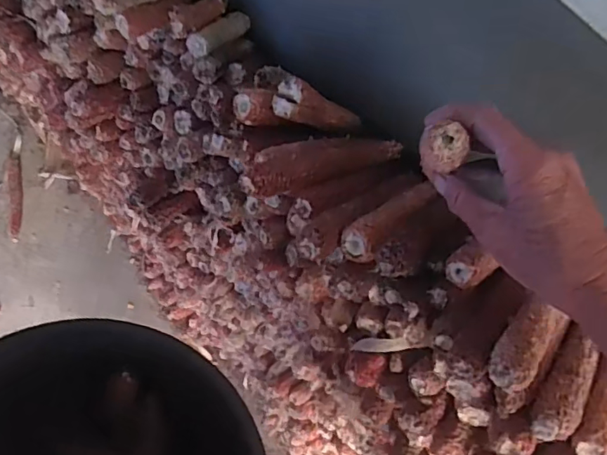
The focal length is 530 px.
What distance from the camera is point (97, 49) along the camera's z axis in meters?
0.685

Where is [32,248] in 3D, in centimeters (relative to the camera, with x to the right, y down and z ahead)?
(-65.7, 5.2, 128.9)

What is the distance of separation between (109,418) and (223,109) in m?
0.292

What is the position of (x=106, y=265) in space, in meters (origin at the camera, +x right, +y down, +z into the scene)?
(-0.491, 0.094, 1.324)

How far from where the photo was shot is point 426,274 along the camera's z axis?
426 mm

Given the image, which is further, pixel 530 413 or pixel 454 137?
pixel 530 413

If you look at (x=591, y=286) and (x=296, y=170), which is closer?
(x=591, y=286)

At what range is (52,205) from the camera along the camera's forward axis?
1318 millimetres

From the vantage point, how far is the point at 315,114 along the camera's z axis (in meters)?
0.487

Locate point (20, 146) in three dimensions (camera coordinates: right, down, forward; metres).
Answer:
(-0.729, -0.209, 1.366)

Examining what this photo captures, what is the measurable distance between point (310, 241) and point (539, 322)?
0.581ft

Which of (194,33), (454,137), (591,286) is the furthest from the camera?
(194,33)

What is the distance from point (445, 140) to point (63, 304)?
1187mm

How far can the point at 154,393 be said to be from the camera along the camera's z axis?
458 millimetres

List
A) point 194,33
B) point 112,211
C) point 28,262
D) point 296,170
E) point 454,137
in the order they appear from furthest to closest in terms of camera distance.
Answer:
1. point 28,262
2. point 112,211
3. point 194,33
4. point 296,170
5. point 454,137

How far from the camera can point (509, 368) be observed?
34.3 cm

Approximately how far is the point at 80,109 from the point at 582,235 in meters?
0.612

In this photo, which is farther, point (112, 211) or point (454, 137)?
point (112, 211)

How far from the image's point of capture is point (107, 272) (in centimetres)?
132.8

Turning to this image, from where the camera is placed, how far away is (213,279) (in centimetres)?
95.6

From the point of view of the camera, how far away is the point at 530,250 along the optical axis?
0.289 metres

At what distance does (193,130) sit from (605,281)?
492mm
